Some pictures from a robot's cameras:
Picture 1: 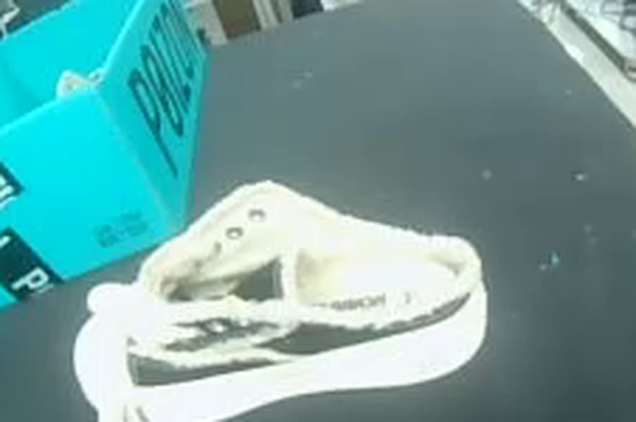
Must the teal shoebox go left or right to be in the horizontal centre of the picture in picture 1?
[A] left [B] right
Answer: [B]
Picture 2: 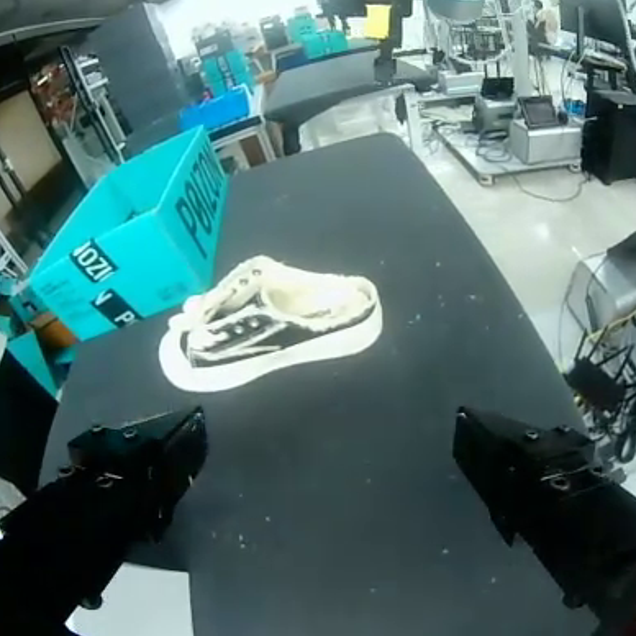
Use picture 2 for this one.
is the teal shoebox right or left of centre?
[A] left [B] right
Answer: [A]
